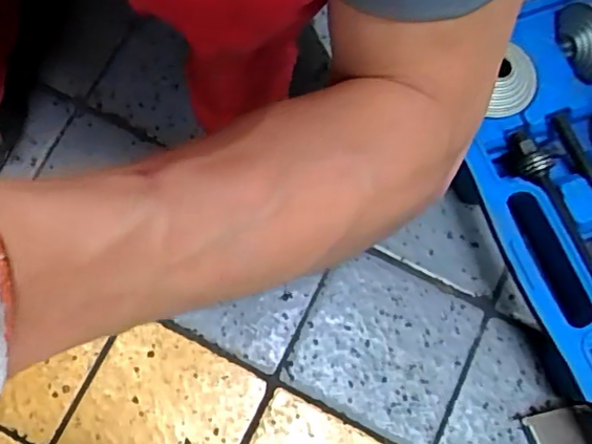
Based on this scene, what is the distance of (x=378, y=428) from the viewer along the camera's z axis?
560 millimetres

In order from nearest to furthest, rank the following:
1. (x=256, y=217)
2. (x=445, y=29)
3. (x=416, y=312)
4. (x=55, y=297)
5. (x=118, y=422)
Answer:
(x=55, y=297) < (x=256, y=217) < (x=445, y=29) < (x=118, y=422) < (x=416, y=312)

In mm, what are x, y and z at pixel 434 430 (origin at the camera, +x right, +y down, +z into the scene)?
(125, 192, 567)

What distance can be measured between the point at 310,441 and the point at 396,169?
1.224 feet

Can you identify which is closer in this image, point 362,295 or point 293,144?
point 293,144

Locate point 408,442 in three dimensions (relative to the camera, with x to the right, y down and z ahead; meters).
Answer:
(0.102, 0.202, 0.563)

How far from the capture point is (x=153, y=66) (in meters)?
0.628

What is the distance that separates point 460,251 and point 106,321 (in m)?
0.475

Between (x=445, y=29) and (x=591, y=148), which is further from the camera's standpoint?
(x=591, y=148)

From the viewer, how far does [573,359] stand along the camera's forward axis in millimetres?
549

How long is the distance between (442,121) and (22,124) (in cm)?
48.4

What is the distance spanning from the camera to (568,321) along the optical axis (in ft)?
1.838

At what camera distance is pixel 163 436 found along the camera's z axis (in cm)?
53.8

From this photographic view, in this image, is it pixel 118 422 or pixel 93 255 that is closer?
pixel 93 255

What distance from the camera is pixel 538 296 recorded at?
579 mm

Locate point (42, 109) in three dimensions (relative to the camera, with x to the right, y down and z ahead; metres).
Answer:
(-0.269, -0.119, 0.600)

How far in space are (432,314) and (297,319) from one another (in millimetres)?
132

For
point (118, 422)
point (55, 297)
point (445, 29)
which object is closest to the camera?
point (55, 297)

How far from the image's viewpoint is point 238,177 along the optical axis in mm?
216

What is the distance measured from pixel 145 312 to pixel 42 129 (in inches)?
18.21

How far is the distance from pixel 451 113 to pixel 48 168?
44.4cm

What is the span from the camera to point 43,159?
0.583 meters

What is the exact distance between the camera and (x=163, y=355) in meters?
0.552
